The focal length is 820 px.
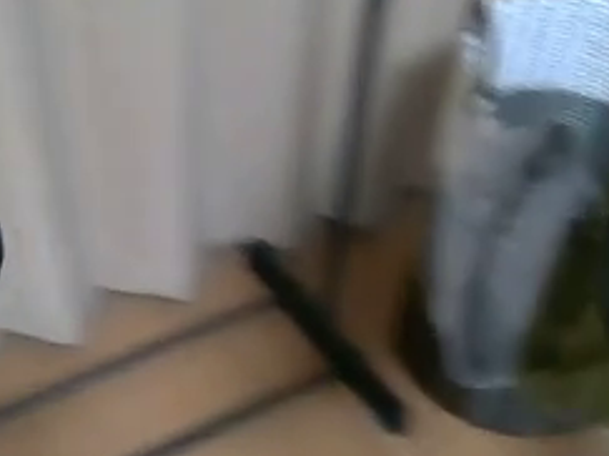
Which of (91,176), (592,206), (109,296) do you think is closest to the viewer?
(592,206)

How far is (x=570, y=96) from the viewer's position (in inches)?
49.80

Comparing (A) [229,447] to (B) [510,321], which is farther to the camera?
(A) [229,447]

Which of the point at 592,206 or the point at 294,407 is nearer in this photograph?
the point at 592,206

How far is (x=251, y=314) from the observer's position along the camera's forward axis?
4.160 feet

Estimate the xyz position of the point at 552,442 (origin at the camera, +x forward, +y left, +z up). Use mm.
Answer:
(1167, -348, -303)

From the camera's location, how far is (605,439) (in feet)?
3.846

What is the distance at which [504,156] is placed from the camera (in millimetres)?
829

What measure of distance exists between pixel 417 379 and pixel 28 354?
22.38 inches

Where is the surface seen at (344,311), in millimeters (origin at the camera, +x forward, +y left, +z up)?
(1300, -62, -133)

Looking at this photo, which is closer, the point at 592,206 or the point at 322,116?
the point at 592,206

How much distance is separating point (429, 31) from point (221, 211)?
0.405m

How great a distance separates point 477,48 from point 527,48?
25.1 cm

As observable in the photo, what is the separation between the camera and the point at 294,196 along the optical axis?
1.307 meters

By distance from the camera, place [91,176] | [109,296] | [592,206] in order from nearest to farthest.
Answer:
1. [592,206]
2. [91,176]
3. [109,296]

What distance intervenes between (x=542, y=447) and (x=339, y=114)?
1.832 ft

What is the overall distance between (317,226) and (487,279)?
0.588 meters

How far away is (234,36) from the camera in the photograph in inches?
42.36

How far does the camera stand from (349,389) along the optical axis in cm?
118.8

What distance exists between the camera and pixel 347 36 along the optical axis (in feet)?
3.771

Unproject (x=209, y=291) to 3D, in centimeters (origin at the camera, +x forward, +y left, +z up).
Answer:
(129.0, 15.2, -10.1)

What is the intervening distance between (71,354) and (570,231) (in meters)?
0.716

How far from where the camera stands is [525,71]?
1.208m
